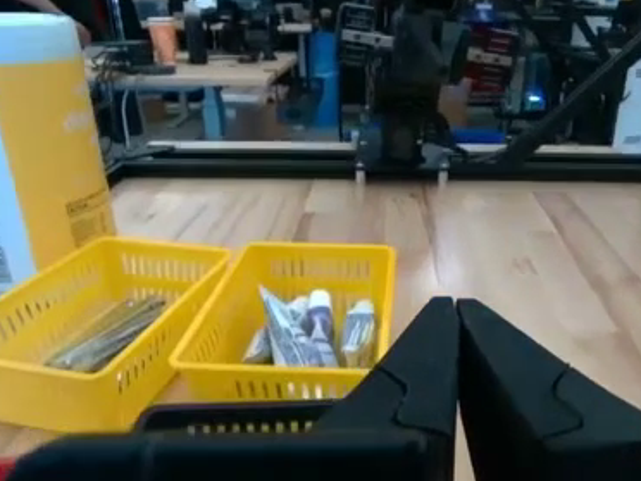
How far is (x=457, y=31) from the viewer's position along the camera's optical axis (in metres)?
0.507

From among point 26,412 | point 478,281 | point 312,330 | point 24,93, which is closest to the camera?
point 26,412

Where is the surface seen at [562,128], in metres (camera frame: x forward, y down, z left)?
(0.685, -0.146, -0.314)

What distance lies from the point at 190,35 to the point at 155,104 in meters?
1.984

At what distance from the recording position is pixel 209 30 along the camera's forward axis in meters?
2.370

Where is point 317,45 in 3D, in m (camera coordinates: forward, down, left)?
(3.501, -1.216, 0.007)

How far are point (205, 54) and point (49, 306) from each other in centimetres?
202.1

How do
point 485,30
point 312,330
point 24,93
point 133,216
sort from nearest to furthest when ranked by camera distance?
point 312,330 < point 24,93 < point 485,30 < point 133,216

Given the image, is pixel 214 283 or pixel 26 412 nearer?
pixel 26 412

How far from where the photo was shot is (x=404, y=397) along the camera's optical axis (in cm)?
6.6

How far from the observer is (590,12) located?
9.423 feet

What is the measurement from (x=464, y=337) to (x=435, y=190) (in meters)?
0.625

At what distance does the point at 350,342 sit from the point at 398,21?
316 mm

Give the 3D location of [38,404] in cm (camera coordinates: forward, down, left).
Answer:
(32.3, 8.7, 14.8)

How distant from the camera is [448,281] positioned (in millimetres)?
479

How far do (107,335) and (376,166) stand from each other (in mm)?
420

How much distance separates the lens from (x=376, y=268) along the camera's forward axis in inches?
16.44

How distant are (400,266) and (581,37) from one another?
3.134 m

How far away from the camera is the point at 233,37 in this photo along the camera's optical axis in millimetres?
2416

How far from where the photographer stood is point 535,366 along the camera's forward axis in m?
0.072

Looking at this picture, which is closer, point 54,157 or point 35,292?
point 35,292

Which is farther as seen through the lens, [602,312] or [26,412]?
[602,312]

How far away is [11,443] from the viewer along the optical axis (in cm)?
33.8
